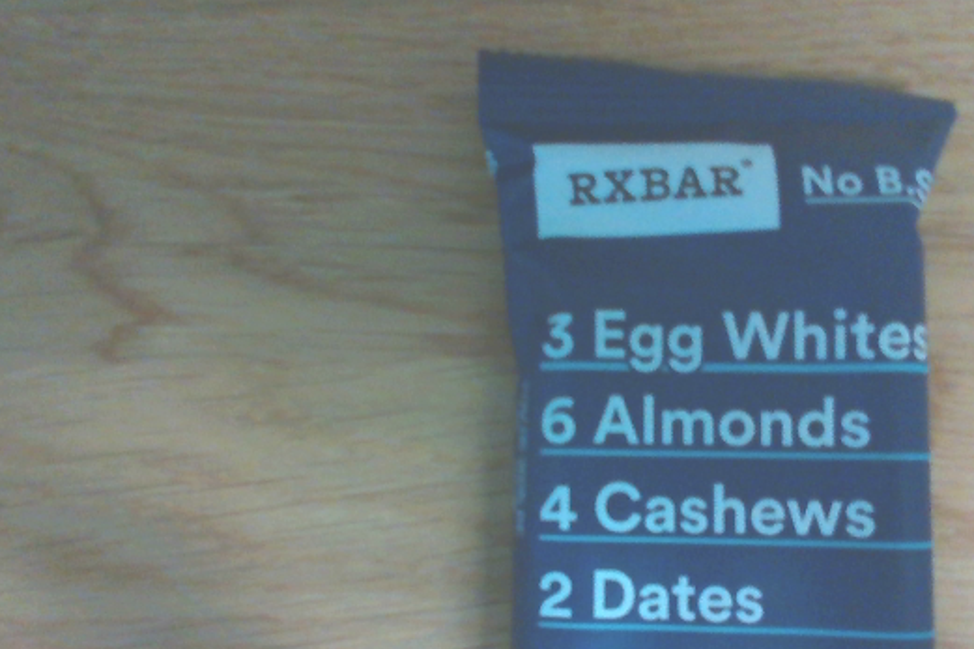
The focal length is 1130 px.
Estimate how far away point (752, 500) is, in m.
0.160
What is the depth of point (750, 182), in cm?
16.9
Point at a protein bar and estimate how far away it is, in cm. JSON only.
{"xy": [724, 477], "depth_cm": 16.1}
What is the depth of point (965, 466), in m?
0.171
